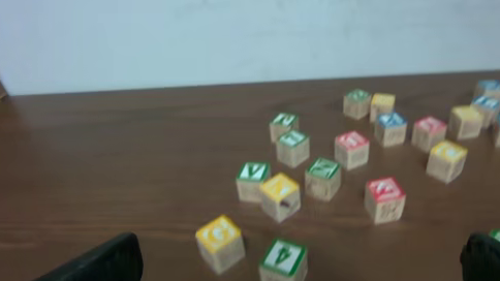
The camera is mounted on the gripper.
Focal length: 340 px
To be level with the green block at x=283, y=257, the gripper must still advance 12.8 cm.
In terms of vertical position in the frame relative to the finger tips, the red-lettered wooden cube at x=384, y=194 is further up.
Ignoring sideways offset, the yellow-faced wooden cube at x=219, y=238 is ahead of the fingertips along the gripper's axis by 14.8 cm.
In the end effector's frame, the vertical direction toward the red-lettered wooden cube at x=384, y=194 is down.
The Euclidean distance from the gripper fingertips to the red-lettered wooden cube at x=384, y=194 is 24.2 cm.
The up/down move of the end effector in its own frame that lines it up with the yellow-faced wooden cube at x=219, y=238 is 13.5 cm down.
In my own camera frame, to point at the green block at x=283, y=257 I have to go down.
